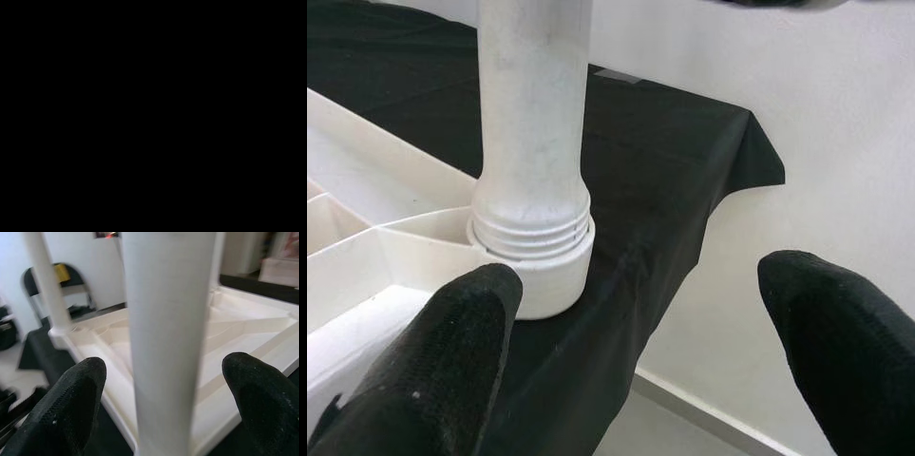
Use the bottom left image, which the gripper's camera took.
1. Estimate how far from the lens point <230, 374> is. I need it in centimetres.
9.0 cm
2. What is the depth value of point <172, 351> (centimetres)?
8.4 cm
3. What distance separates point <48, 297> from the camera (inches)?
14.6 in
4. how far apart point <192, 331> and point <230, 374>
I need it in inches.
1.1 in
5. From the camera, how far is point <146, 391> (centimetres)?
9.4 cm
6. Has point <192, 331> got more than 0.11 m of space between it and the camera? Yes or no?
no
